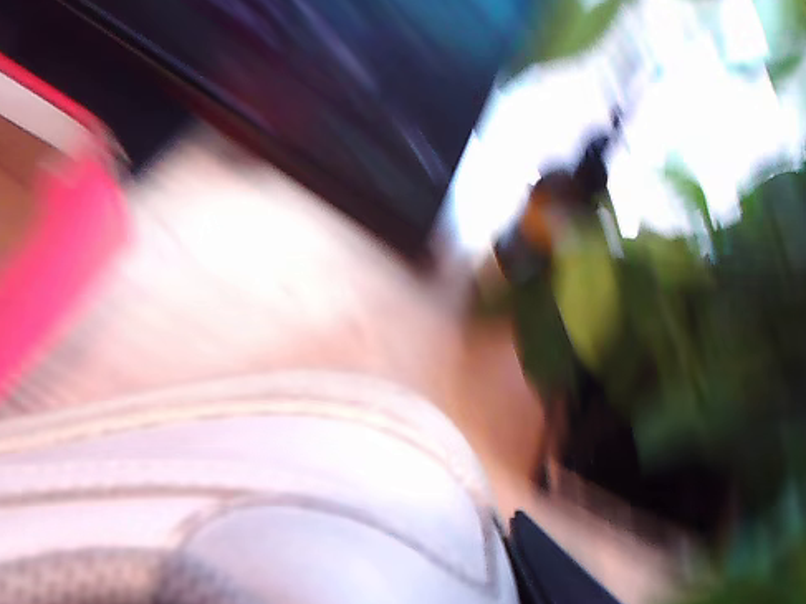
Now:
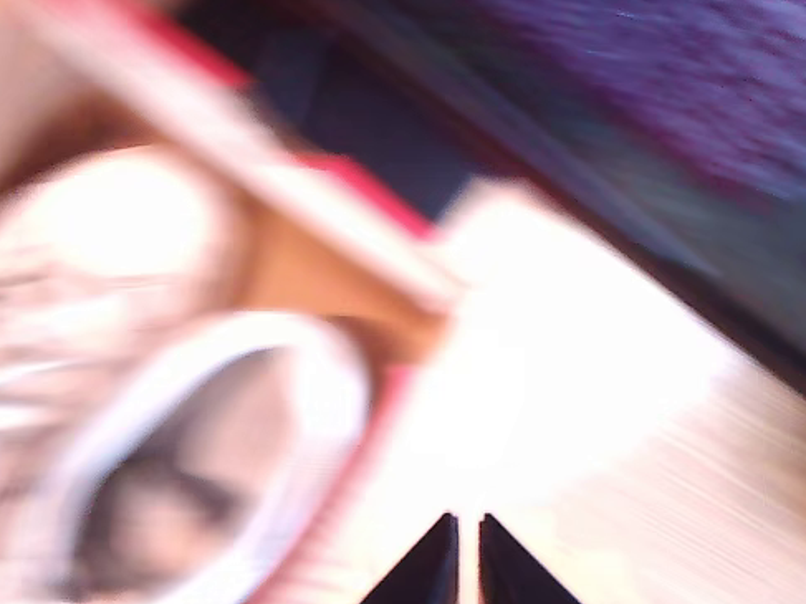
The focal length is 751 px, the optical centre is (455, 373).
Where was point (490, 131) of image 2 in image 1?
[137, 56]
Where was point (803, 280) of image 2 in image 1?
[338, 134]
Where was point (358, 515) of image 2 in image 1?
[57, 399]
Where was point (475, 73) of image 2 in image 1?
[115, 7]
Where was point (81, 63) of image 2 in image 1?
out of view
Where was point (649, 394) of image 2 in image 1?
[326, 318]
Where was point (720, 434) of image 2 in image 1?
[385, 349]
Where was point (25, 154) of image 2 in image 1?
out of view
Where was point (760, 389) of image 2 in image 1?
[419, 319]
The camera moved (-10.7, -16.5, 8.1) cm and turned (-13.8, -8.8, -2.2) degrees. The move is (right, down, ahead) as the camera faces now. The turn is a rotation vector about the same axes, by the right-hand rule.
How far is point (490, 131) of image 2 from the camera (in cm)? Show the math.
In image 1: (137, 56)
Lens distortion: small
With the camera's turn undone = (137, 56) rotated by (13.8, 8.8, 2.2) degrees = (248, -172)
Shift in y = -172 - 131 = -303 px
Pixels from centre = -172 - 373 = -545 px
Depth = (focal length × move down - pixels from centre × move ahead) / shift = (751 × (-16.5) - (-545) × 8.1) / (-303) = (-12391.5 - (-4414.5)) / (-303) = -7977 / (-303) = 26.3 cm
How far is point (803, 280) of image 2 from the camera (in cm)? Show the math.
In image 1: (338, 134)
Lens distortion: small
With the camera's turn undone = (338, 134) rotated by (13.8, 8.8, 2.2) degrees = (462, -85)
Shift in y = -85 - 280 = -365 px
Pixels from centre = -85 - 373 = -458 px
Depth = (focal length × move down - pixels from centre × move ahead) / shift = (751 × (-16.5) - (-458) × 8.1) / (-365) = (-12391.5 - (-3709.8)) / (-365) = -8681.7 / (-365) = 23.8 cm
